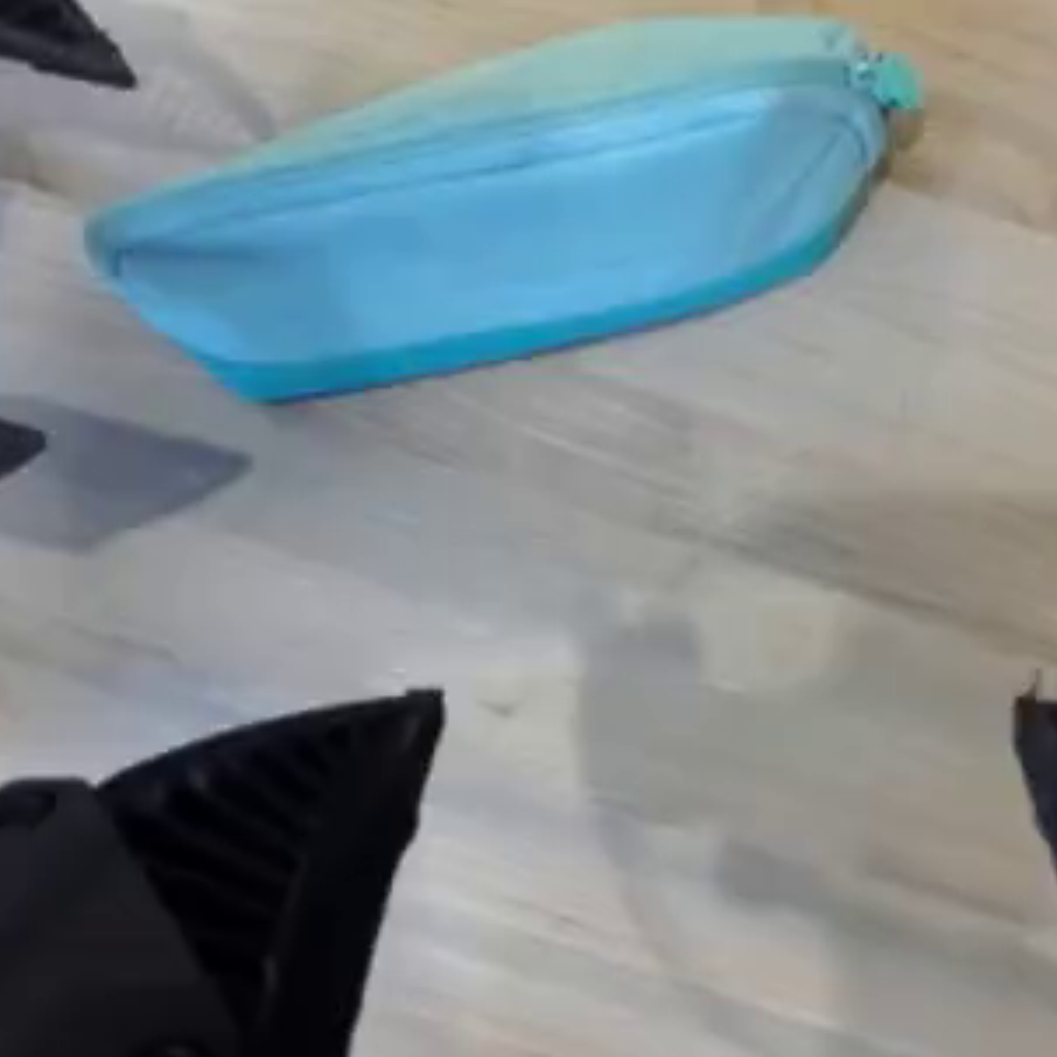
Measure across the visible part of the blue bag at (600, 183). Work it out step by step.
Real size ≈ 24.1 cm
Opposite edges: (138, 310), (914, 98)
Size in the image = √((914 − 138)² + (310 − 98)²) = 804 px
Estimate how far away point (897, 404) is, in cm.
43.6
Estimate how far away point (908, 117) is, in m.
0.432
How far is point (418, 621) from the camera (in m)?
0.443
